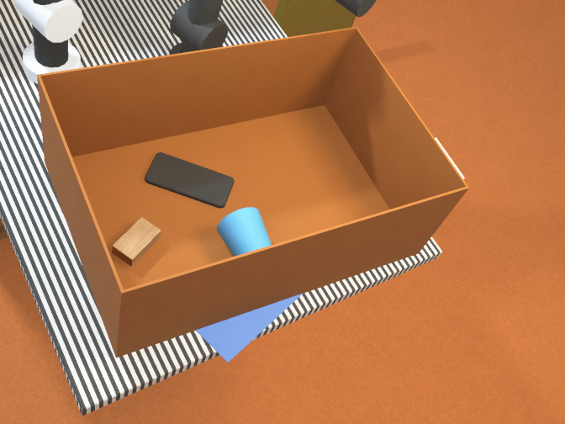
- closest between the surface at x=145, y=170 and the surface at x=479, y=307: the surface at x=145, y=170
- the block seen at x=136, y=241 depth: 1.1 m
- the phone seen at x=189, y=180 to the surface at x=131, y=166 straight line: 0.1 m
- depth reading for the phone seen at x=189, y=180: 1.3 m
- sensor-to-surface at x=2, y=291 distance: 2.0 m
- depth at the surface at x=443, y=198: 1.1 m
